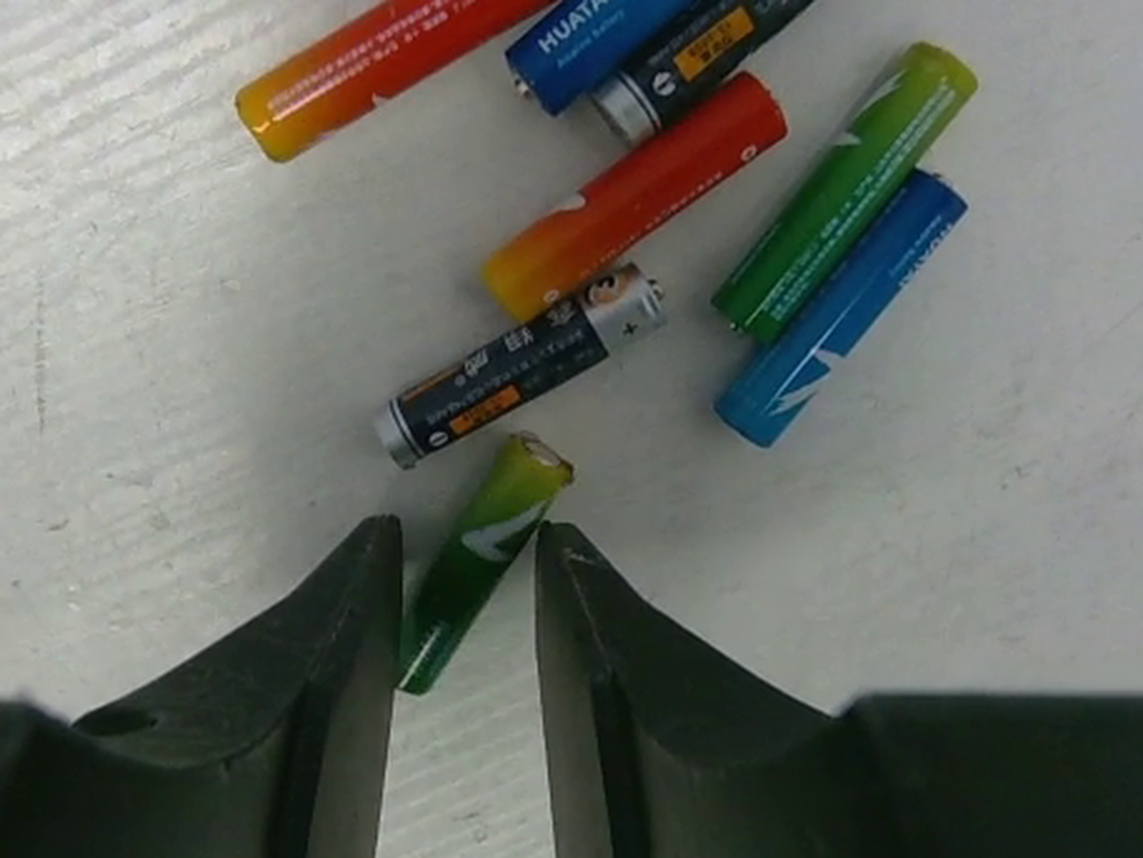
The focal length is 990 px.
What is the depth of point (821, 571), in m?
0.160
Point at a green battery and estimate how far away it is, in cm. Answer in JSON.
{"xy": [926, 83], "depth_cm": 12.3}
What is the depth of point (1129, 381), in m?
0.152
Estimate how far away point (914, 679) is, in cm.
17.1
